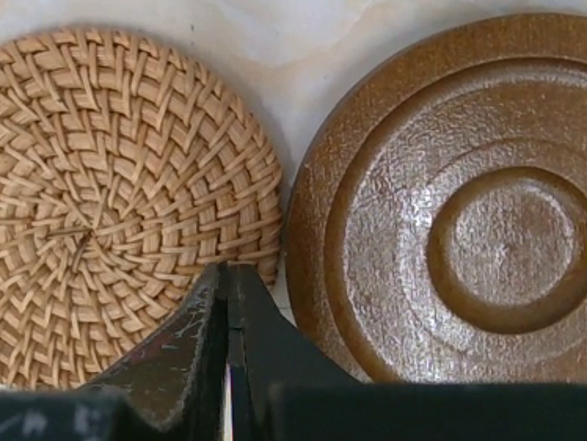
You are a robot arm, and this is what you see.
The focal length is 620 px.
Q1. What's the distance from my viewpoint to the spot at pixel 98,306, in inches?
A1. It's about 6.1 in away.

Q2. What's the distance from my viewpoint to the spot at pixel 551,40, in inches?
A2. It's about 5.3 in away.

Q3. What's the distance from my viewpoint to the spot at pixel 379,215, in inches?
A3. It's about 5.9 in away.

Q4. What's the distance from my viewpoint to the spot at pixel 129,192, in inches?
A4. It's about 5.8 in away.

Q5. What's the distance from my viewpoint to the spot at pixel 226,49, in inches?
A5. It's about 5.7 in away.

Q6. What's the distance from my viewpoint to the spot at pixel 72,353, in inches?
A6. It's about 6.3 in away.

